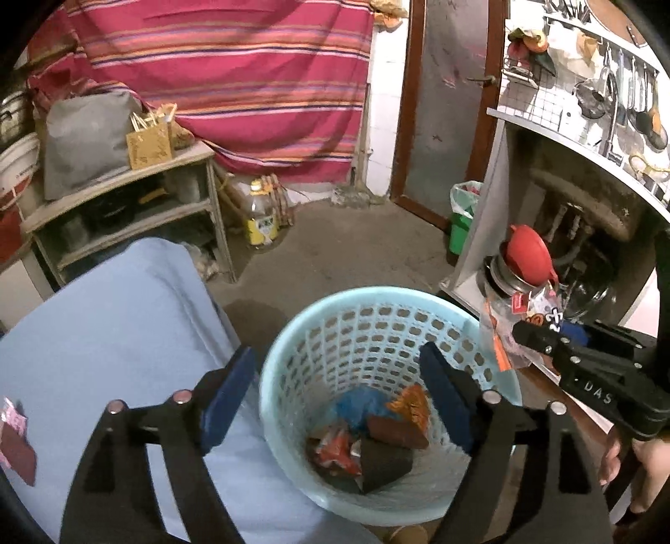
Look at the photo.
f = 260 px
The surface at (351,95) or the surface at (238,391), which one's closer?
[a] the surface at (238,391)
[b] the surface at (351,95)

[a]

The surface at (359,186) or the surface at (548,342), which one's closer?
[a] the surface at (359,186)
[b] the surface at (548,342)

[b]

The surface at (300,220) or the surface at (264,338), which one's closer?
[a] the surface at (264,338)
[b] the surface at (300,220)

[a]

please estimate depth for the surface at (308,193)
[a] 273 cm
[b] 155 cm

[b]

